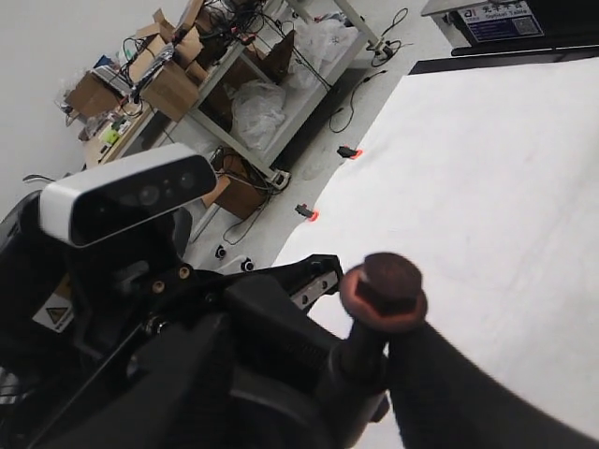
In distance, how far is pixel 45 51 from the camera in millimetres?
3518

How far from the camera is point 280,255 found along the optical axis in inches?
29.89

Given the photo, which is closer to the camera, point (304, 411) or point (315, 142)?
point (304, 411)

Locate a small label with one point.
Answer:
(56, 313)

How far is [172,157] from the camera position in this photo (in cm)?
16.2

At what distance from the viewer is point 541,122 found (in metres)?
0.532

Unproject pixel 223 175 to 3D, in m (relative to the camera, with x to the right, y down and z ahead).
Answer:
(-0.447, -0.166, 2.503)

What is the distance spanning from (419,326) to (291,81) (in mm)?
2853

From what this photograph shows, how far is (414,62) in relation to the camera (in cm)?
238.7

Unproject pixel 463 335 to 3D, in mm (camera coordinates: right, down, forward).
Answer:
(151, 124, 445)

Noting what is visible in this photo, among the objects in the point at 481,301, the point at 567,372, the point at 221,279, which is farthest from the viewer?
the point at 481,301

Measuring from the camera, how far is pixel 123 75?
2.868m

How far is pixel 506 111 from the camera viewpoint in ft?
1.912

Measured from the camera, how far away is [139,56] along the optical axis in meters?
2.725

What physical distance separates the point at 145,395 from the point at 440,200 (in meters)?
0.530

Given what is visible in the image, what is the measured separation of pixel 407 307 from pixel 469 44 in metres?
0.779

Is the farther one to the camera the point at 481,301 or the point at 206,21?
the point at 206,21

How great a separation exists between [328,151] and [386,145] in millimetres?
1763
